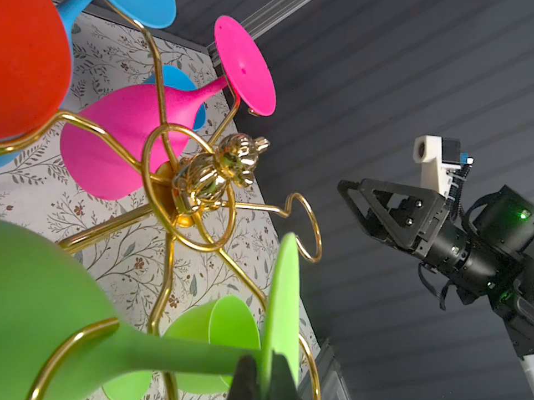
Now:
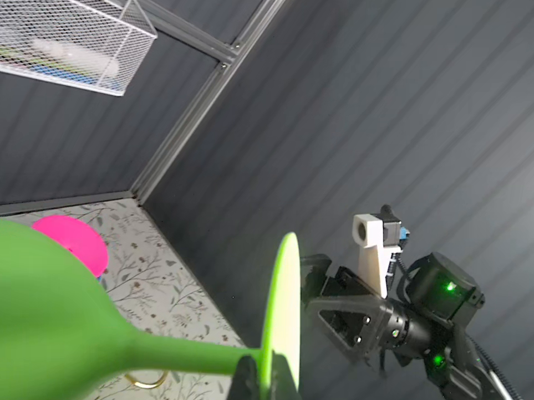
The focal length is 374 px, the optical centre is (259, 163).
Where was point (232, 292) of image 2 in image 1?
[280, 190]
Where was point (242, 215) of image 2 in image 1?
[319, 119]
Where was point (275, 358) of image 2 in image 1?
on the gripper
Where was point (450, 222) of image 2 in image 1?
out of view
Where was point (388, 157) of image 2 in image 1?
[513, 120]
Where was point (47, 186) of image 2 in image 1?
hidden
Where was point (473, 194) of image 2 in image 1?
out of view
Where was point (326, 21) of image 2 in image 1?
out of view
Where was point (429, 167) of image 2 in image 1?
out of view
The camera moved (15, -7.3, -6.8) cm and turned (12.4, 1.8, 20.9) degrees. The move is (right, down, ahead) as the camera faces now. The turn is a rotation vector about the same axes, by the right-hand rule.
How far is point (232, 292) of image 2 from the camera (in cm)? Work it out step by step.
Match in image 1: (280, 190)
Lens distortion: small, but non-square pixels can throw off triangulation
Depth ≈ 97.4 cm
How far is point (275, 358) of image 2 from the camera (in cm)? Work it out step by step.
Match in image 1: it moves with the camera, so can't triangulate
Depth ≈ 8.8 cm
